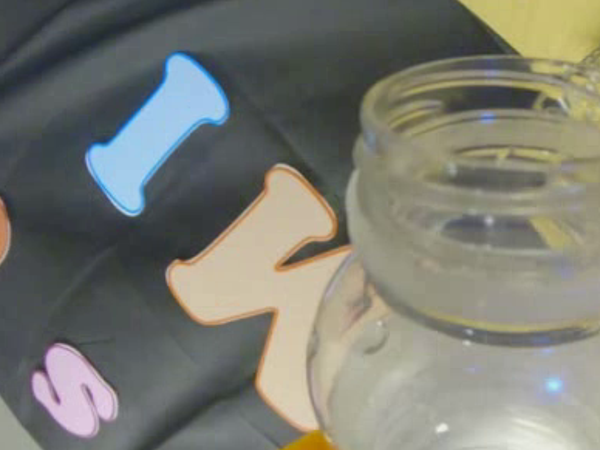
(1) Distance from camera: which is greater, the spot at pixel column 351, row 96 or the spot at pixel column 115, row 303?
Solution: The spot at pixel column 115, row 303, by depth.
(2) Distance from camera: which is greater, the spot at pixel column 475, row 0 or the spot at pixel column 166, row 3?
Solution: The spot at pixel column 166, row 3, by depth.
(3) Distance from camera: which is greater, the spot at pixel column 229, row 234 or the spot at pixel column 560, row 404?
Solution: The spot at pixel column 229, row 234, by depth.
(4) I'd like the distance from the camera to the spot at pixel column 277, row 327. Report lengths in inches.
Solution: 30.5 inches or so.
